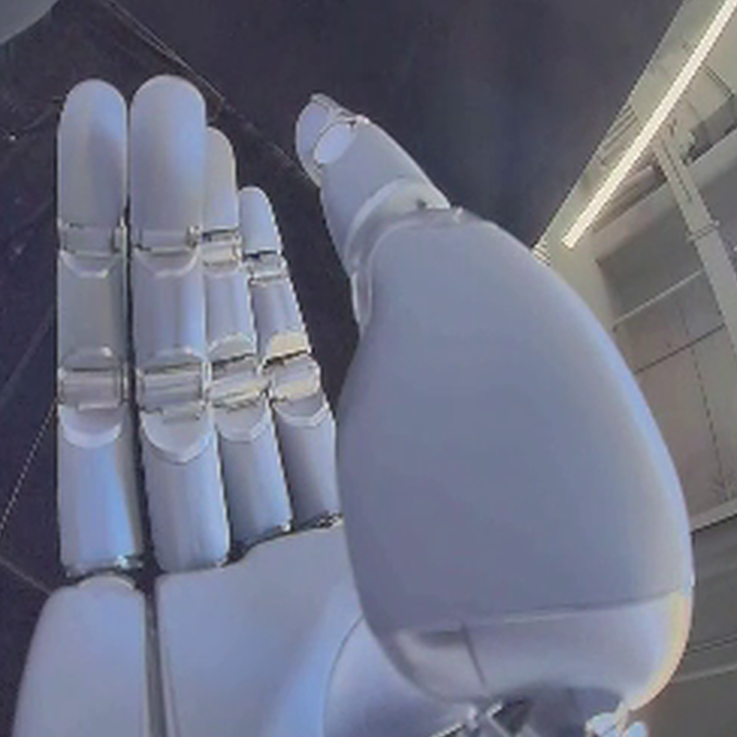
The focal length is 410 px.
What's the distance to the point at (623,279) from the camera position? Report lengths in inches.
110.9 inches

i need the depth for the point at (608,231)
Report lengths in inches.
113.8 inches

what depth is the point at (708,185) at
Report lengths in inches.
79.1 inches

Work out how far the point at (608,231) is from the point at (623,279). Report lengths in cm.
34.7 centimetres

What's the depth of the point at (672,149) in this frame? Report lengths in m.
2.153 metres

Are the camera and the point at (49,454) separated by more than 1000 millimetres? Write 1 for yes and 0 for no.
0

